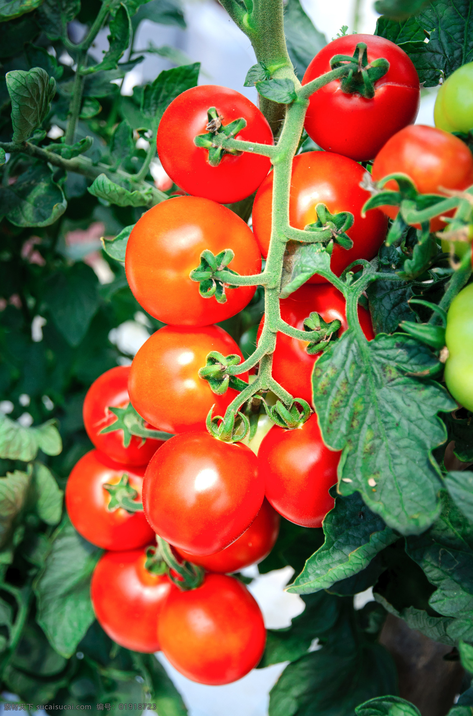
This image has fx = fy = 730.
Looking through the camera, the green leaf near [384, 424] is about 23.5 cm away.
The camera is separated from the tomato calyx near [360, 71] by 24.6 cm.
As far as I can tell, the tomato near [181, 255] is 26.0 cm from the camera.
The distance separating the tomato near [181, 255] and the spot at pixel [410, 393] is roughly 9.3 cm.
The depth of the spot at pixel [343, 182] is 25.4 cm.
